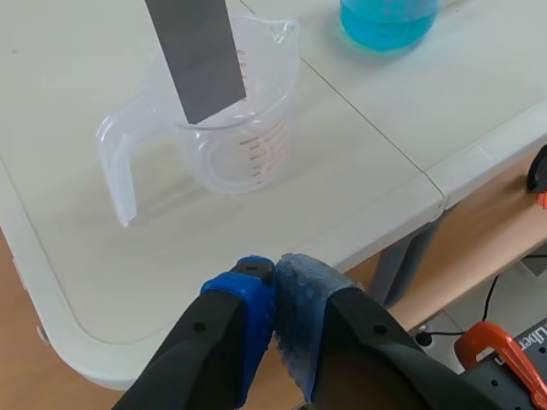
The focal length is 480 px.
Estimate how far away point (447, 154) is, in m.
0.337
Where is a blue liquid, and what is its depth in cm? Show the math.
Location: (392, 0)
Endpoints: (340, 7), (438, 7)
Size in the image = 438 - 340 = 98 px
Actual size: about 7.3 cm
Depth = focal length * actual size / size in the image = 480 * 7.3 / 98 = 35.8 cm
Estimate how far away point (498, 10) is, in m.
0.394
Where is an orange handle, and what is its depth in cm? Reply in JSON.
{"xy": [485, 334], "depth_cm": 47.2}
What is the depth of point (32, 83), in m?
0.417
